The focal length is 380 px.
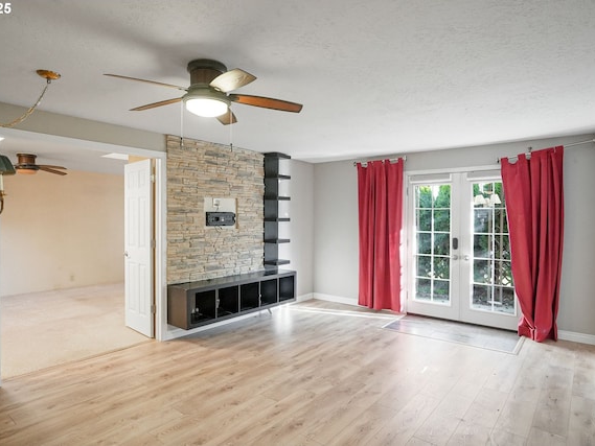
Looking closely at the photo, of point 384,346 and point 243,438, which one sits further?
point 384,346

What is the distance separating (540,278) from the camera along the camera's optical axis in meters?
4.52

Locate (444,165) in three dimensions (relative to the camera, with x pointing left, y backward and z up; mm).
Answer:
(-2081, -5345, 812)

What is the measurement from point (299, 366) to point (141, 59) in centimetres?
295

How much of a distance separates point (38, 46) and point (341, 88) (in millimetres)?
1961

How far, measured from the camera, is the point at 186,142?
4.72 meters

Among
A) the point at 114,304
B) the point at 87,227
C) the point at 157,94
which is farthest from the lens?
the point at 87,227

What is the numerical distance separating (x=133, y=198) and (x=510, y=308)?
5.05 m

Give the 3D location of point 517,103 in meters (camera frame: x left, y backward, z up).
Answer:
(-1.88, -3.24, 1.02)

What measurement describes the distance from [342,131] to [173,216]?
2.26m

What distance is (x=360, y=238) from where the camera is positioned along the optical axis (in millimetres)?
6085

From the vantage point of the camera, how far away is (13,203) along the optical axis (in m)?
7.14

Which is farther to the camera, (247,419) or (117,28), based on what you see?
(247,419)

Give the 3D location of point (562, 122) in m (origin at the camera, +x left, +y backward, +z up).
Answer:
(-2.67, -3.82, 1.01)

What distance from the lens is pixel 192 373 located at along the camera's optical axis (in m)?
3.53

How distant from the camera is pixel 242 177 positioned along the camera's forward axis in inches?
216

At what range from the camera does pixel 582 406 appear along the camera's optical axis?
2921 millimetres

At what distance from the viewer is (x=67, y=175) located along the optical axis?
7.86 meters

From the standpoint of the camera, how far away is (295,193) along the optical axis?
6.45m

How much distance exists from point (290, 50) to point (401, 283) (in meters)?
4.30

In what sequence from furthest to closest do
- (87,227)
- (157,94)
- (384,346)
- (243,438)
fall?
(87,227) > (384,346) > (157,94) > (243,438)

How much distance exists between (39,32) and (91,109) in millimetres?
1507

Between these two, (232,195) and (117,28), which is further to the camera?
(232,195)
